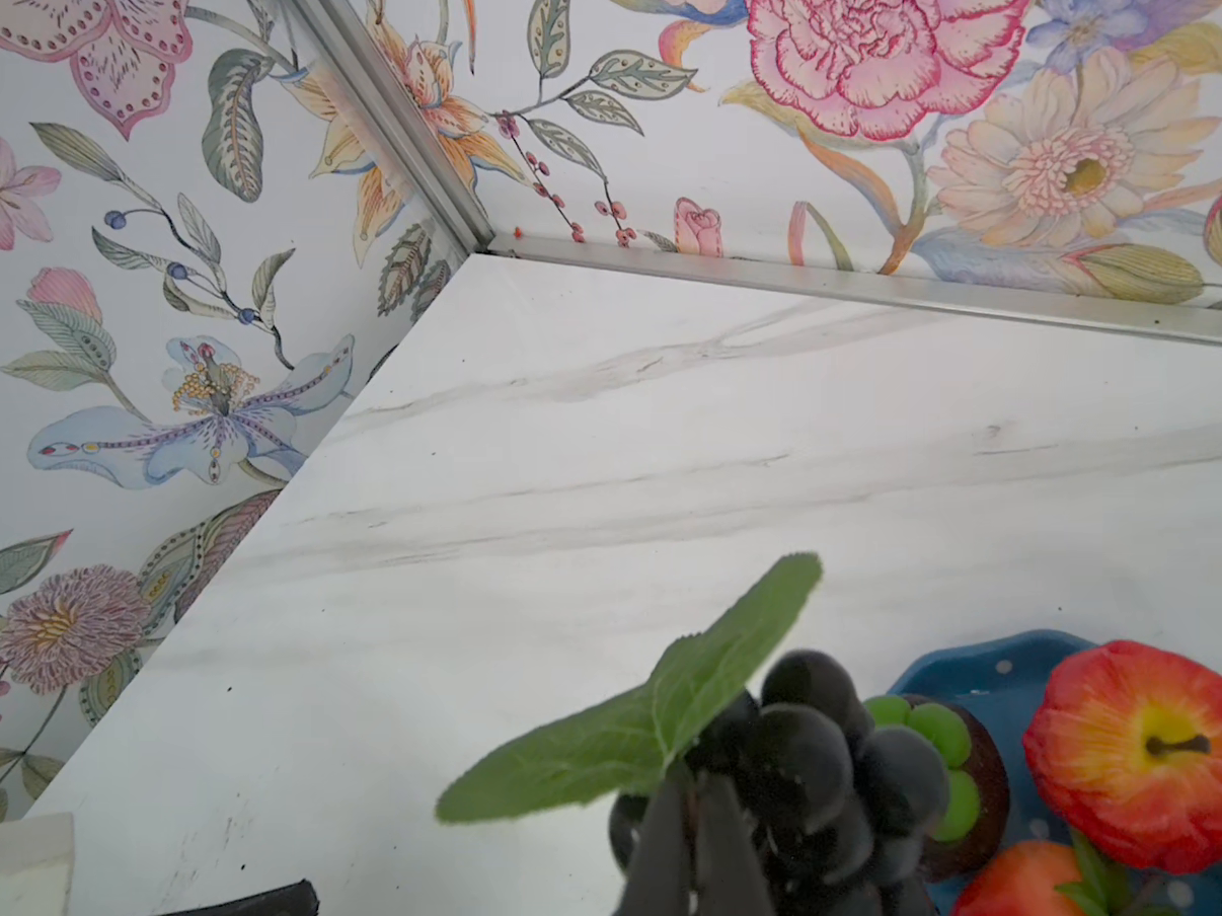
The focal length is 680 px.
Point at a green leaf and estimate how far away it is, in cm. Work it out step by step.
Position in the image: (635, 75)
Edge pixels: (596, 61), (680, 91)
Size in the image = √((680 − 596)² + (91 − 61)²) = 89 px
True size ≈ 6.3 cm
Depth = focal length × true size ÷ size in the image = 680 × 6.3 ÷ 89 = 48.1 cm
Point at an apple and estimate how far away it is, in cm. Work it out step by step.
Position in the image: (1149, 746)
Edge pixels: (1107, 854), (1192, 660)
Size in the image = √((1192 − 1107)² + (854 − 660)²) = 212 px
True size ≈ 6.6 cm
Depth = focal length × true size ÷ size in the image = 680 × 6.6 ÷ 212 = 21.2 cm
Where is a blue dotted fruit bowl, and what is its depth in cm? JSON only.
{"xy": [993, 679], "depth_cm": 29.5}
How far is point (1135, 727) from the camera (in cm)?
21.9
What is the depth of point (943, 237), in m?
0.446
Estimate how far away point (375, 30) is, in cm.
54.6
